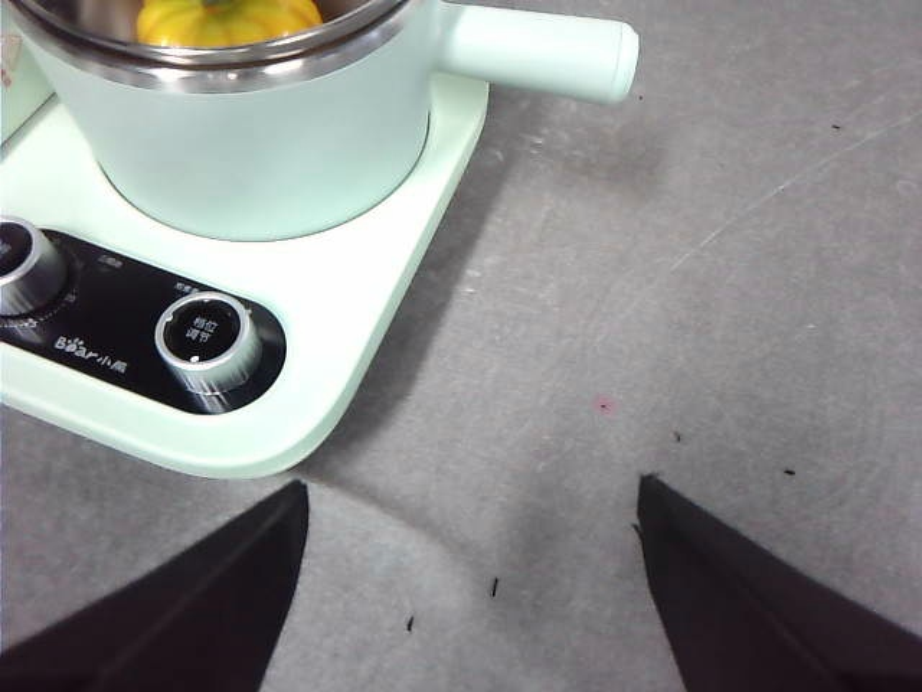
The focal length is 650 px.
Operator: Is the gripper pointing at the steamer near <274, 159> tightly enough, meaning within 5 centimetres?
A) No
B) Yes
Robot: A
Operator: Distance from the jaw tips to the steamer near <274, 159> along the approach axis?
A) 3.8 centimetres
B) 14.2 centimetres
C) 7.4 centimetres
Robot: B
